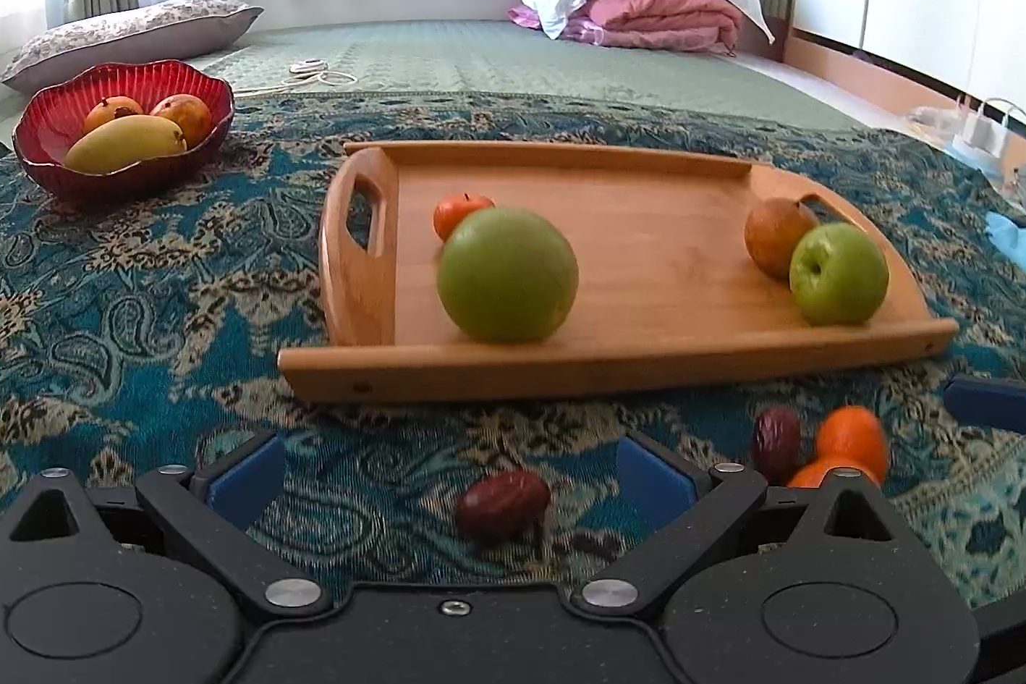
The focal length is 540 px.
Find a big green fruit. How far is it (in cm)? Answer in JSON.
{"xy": [506, 276], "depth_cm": 20.3}
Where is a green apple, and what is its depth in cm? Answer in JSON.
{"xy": [837, 273], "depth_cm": 22.2}
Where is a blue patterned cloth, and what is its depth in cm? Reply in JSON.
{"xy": [95, 321], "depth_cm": 25.2}
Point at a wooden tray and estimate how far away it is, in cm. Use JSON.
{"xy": [645, 348], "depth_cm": 20.8}
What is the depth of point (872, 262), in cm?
21.8
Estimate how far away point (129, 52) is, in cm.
100.8
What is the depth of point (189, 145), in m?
0.44
